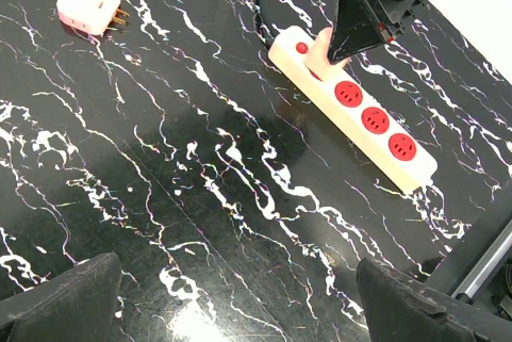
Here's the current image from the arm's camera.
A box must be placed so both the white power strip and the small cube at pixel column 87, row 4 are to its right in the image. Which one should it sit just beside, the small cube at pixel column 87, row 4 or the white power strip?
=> The small cube.
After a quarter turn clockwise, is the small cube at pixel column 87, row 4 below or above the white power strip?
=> Above.
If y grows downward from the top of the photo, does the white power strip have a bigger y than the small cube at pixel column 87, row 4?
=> Yes.
